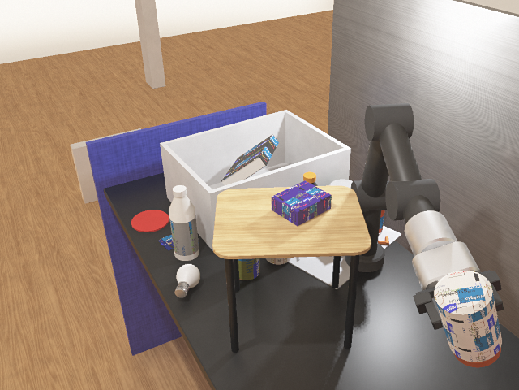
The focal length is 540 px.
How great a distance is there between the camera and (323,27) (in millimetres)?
5799

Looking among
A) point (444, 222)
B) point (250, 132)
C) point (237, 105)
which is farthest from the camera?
point (237, 105)

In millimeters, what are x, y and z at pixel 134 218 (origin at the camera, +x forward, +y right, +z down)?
(1430, -332, 61)

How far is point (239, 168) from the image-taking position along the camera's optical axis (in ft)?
4.405

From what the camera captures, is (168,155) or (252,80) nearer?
(168,155)

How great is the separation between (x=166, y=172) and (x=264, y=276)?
42.6cm

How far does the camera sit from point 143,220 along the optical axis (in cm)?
141.9

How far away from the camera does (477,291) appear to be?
668mm

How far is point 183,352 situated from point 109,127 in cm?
216.5

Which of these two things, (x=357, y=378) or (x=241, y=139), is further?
(x=241, y=139)

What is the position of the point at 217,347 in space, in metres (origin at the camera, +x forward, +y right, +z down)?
(1.050, -0.081, 0.296)

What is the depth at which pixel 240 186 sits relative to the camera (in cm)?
124.6

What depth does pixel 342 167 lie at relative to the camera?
4.576 feet

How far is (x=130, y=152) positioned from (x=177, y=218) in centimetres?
49.3

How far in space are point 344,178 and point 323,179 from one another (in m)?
0.071

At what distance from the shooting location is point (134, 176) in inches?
65.79

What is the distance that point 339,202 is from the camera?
3.349ft

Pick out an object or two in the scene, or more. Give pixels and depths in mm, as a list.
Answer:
- bottle [183, 225]: 1225 mm
- bulb [186, 279]: 1161 mm
